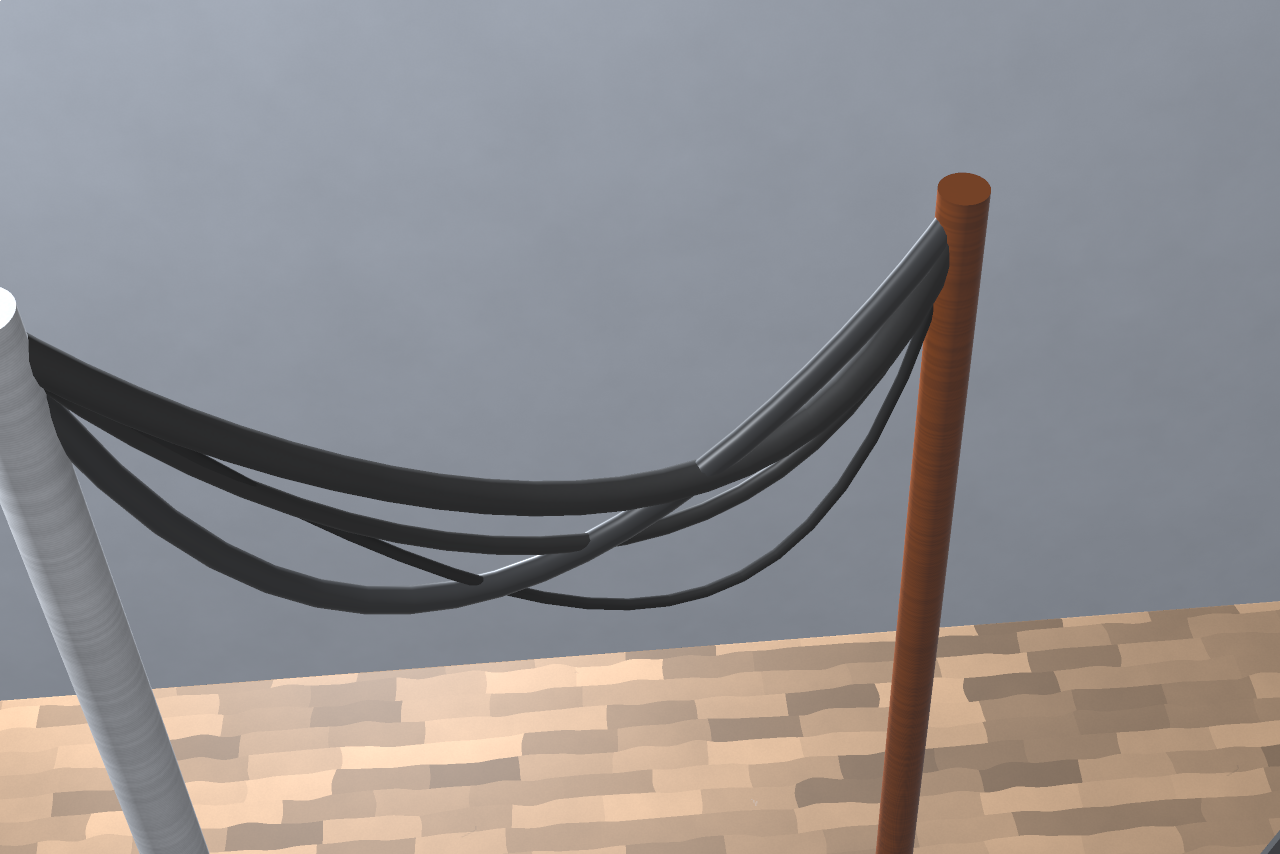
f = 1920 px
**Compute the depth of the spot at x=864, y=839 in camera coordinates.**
82.0 cm

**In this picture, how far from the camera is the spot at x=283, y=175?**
107.8 cm

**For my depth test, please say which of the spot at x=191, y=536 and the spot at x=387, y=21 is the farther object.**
the spot at x=387, y=21

